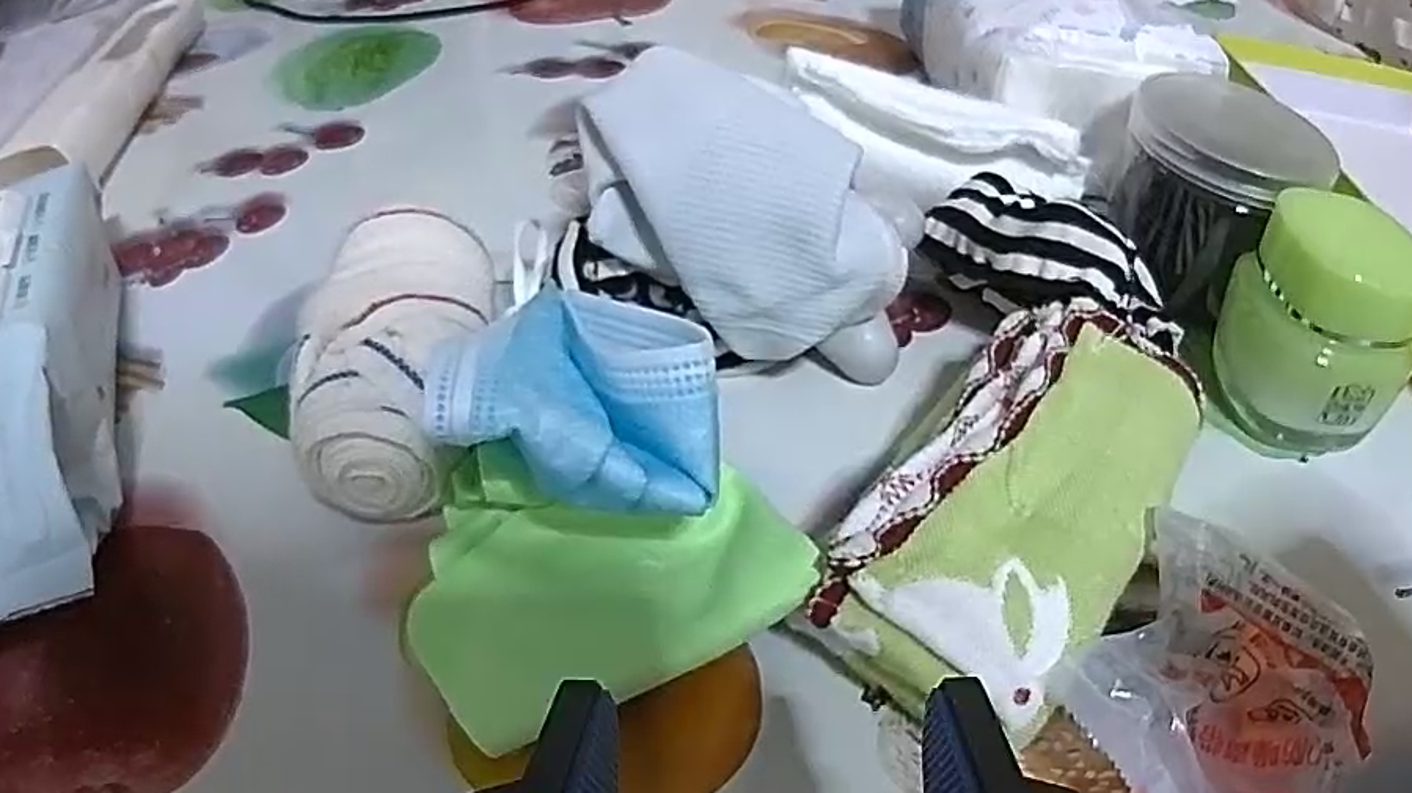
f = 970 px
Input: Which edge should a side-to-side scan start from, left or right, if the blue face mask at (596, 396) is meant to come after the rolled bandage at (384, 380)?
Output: left
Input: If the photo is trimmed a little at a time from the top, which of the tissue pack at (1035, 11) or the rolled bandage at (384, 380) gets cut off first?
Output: the tissue pack
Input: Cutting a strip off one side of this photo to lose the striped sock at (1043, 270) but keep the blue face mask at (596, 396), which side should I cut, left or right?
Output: right
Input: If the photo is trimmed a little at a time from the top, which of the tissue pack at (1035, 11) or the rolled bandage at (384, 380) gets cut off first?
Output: the tissue pack
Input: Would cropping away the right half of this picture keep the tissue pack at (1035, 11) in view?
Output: no
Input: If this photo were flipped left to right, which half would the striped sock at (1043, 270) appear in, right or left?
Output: left
